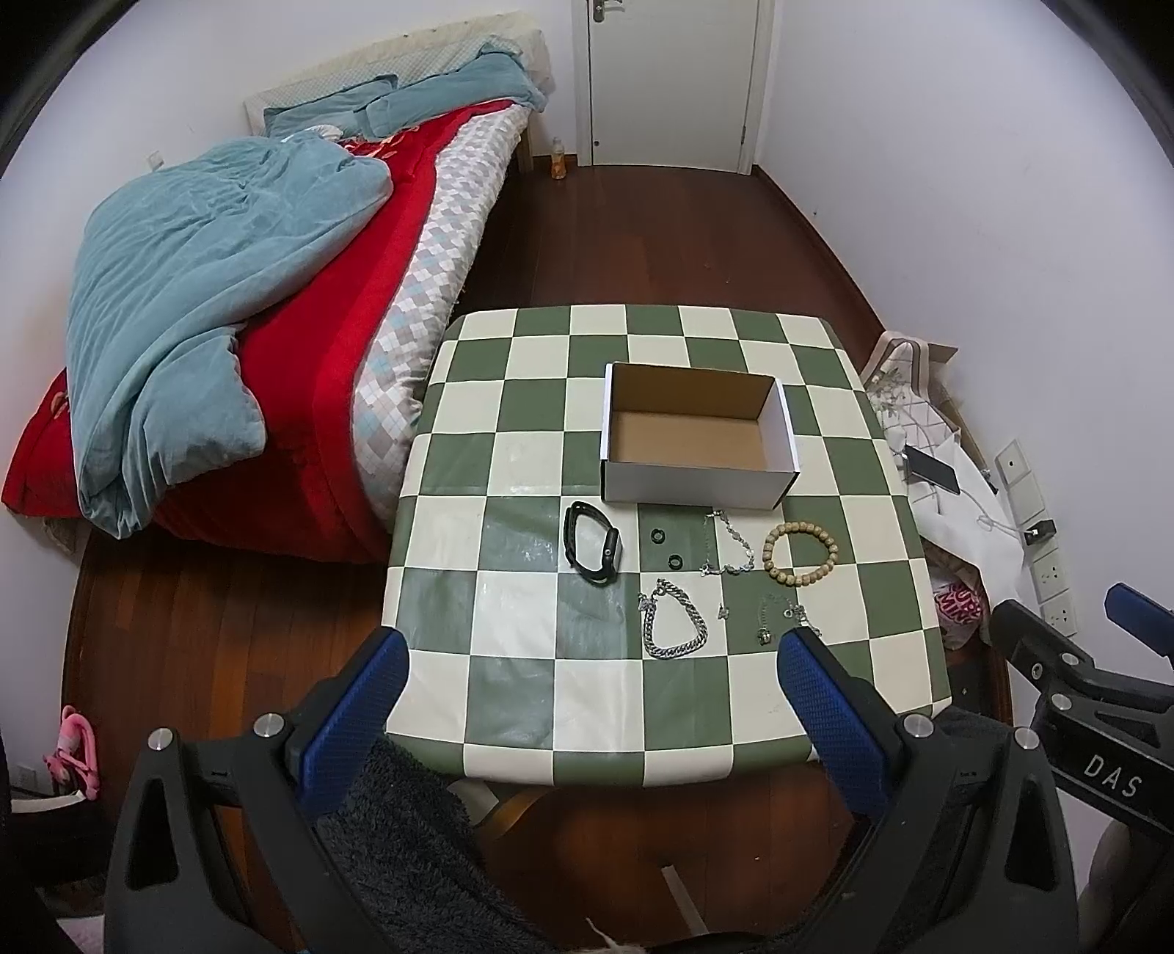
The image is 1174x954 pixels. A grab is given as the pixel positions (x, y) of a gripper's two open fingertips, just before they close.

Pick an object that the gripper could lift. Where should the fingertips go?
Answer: [[594, 547], [624, 572]]

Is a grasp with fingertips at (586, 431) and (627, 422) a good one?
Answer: Yes

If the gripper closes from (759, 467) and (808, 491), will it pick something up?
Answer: Yes

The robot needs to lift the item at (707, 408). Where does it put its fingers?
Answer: [[752, 428], [800, 439]]

